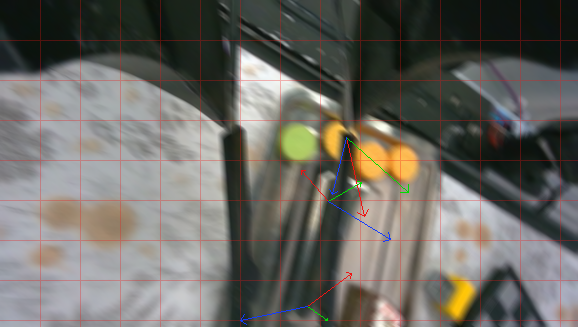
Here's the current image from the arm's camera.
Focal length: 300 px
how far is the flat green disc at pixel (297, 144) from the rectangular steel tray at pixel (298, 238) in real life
11.0 cm

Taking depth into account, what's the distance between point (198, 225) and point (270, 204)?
8.3 cm

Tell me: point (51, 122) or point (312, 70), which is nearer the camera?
point (51, 122)

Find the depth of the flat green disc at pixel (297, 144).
35.1 cm

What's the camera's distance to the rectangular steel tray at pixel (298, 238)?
34.5 cm

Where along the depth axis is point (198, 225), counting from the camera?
31.0 cm

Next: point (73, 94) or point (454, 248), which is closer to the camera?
point (73, 94)

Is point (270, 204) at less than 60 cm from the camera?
yes

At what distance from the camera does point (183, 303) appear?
29.6 cm

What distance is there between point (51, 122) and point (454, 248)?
52.0 cm

